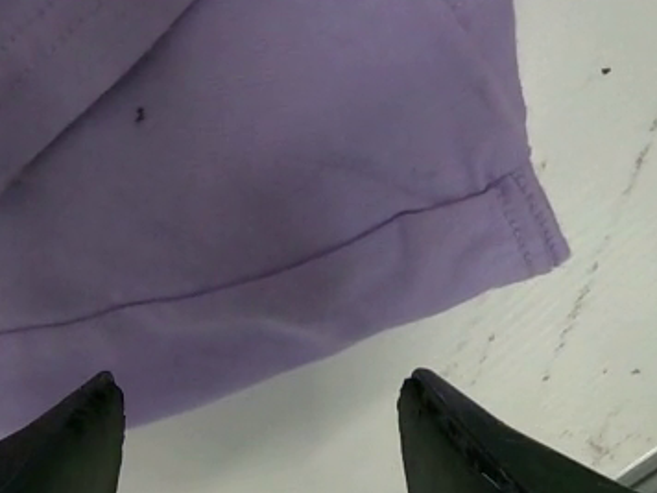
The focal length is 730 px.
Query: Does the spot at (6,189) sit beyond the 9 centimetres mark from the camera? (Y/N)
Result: Y
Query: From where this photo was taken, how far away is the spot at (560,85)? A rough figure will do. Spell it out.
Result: Nineteen centimetres
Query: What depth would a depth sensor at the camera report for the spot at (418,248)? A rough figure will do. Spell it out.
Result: Seventeen centimetres
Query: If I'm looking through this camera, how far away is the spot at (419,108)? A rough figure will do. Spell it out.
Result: Sixteen centimetres
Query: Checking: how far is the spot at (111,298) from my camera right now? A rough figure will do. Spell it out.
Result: Seventeen centimetres
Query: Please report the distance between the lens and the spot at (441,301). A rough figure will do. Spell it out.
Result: Eighteen centimetres
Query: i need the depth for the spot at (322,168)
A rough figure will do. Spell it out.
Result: Seventeen centimetres
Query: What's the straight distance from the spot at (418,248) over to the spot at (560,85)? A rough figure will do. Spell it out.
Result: Six centimetres
